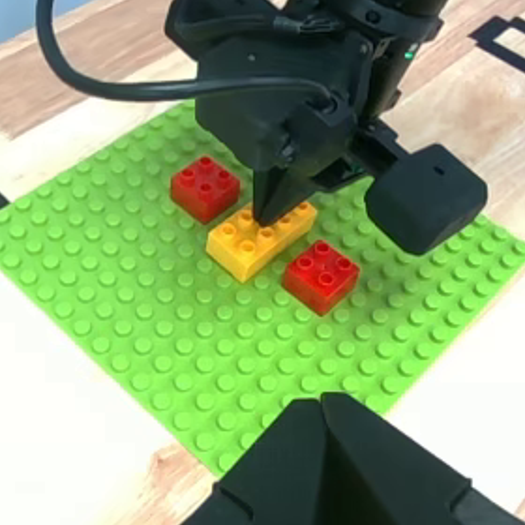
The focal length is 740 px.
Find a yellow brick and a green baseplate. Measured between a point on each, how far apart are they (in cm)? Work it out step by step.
Yellow brick: pixel (240, 244), depth ≈ 43.1 cm
Green baseplate: pixel (214, 349), depth ≈ 40.7 cm
Gap across the image ≈ 6.1 cm
Depth gap = 43.1 − 40.7 = 2.4 cm
Total distance = √(gap across the image² + depth gap²) = √(6.1² + 2.4²) = 6.6 cm
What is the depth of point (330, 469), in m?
0.087
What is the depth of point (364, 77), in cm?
33.5
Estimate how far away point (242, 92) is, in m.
0.308
